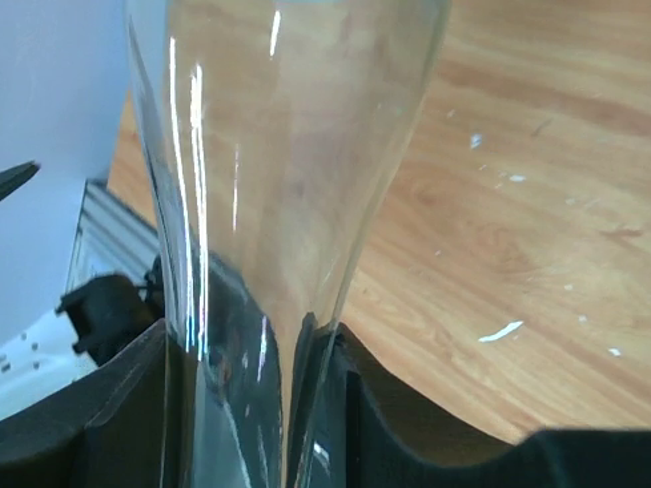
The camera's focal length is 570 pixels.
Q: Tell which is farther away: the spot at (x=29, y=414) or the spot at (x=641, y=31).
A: the spot at (x=641, y=31)
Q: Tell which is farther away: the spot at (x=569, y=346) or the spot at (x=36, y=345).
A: the spot at (x=36, y=345)
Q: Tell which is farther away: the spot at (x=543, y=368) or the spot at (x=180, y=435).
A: the spot at (x=543, y=368)
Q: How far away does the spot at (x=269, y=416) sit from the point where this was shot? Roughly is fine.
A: 12 cm
